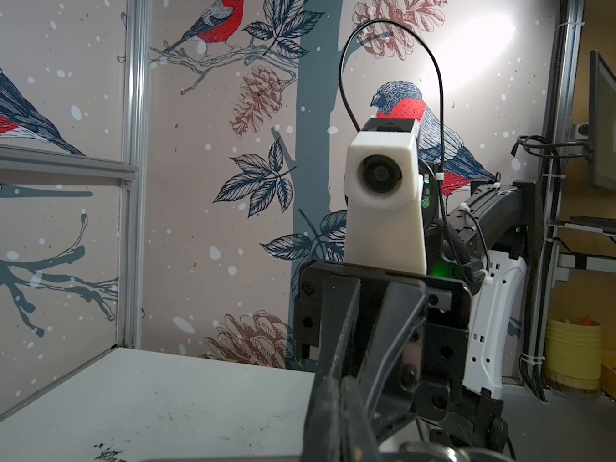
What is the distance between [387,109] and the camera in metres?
0.694

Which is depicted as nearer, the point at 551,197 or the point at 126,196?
the point at 551,197

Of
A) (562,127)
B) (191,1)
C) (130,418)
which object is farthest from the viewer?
(191,1)

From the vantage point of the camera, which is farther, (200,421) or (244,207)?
(244,207)

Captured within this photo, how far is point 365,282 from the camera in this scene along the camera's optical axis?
0.168 m

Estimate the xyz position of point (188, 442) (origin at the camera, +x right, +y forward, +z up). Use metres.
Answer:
(-0.190, 0.538, -0.320)

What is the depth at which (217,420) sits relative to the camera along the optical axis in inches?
23.16

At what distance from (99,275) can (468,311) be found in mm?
853

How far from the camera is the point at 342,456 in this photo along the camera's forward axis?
7.4 cm

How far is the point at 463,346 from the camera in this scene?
16.2 centimetres

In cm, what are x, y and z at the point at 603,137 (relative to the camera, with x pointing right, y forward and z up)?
(55.4, 51.7, 16.3)

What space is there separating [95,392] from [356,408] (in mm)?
749

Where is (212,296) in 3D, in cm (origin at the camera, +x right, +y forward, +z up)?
(-24.3, 83.6, -15.6)

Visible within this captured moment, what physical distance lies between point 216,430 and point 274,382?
16.1 cm

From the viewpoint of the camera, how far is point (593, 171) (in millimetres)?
489

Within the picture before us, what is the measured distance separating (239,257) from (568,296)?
825 millimetres

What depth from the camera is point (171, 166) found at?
0.814 m

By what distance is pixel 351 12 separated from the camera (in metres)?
0.677

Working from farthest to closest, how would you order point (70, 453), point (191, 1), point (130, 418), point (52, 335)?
1. point (191, 1)
2. point (52, 335)
3. point (130, 418)
4. point (70, 453)

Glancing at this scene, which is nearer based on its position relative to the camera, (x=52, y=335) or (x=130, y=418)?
(x=130, y=418)

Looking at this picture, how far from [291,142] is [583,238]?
2.384 ft

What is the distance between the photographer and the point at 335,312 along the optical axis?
14.8 centimetres

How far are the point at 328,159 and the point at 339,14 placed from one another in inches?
12.16
